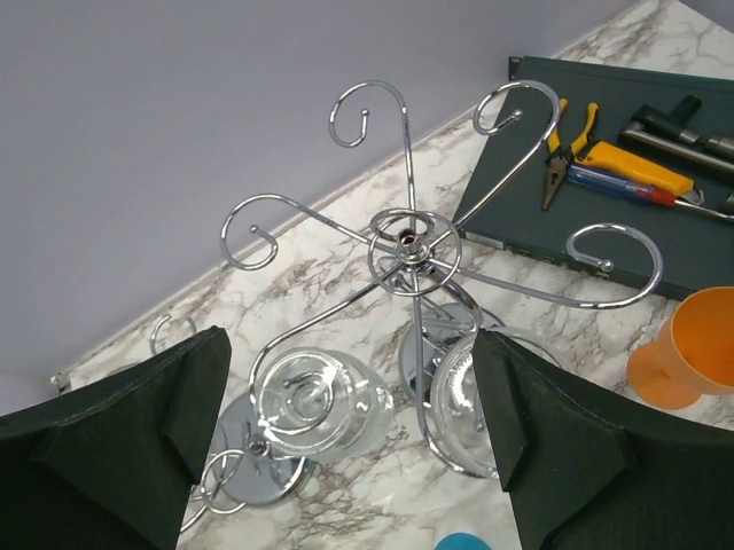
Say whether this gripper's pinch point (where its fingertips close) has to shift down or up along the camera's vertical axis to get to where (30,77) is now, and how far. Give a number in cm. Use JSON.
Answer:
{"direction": "up", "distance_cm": 20.1}

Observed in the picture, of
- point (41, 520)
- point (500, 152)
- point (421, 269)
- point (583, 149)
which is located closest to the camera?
point (41, 520)

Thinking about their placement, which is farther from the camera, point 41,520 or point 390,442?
point 390,442

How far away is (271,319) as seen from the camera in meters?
0.650

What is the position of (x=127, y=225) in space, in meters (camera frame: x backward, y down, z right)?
(-0.578, -0.072, -0.314)

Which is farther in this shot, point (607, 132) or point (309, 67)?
point (607, 132)

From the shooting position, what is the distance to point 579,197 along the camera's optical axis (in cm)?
54.8

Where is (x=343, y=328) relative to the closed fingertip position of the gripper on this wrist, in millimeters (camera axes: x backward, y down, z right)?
(-466, 46, -31)

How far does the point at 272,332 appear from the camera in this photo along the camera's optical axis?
0.642m

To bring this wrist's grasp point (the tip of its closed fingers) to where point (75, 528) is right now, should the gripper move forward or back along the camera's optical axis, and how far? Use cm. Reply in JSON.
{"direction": "back", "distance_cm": 7.6}

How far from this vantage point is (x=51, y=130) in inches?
17.41

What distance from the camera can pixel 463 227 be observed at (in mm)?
580

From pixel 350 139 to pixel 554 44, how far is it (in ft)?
1.158

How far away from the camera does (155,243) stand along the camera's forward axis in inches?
24.58

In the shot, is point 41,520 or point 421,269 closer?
point 41,520

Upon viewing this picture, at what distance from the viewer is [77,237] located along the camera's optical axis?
1.818 ft

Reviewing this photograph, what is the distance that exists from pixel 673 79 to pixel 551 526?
676mm

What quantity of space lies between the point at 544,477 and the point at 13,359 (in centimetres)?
81.0

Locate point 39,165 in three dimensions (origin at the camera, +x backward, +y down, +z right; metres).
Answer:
(-0.463, -0.120, -0.345)

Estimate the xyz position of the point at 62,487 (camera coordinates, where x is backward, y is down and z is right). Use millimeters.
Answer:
(-69, 32, -48)

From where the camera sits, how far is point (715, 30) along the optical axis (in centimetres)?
63.3

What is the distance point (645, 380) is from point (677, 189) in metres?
0.219

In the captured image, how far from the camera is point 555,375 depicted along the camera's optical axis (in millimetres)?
99

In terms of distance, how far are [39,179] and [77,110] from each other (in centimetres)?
9.4

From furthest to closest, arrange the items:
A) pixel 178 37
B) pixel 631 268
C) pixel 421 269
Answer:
1. pixel 631 268
2. pixel 178 37
3. pixel 421 269

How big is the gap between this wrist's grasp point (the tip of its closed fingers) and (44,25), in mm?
421

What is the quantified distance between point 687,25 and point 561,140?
0.970 feet
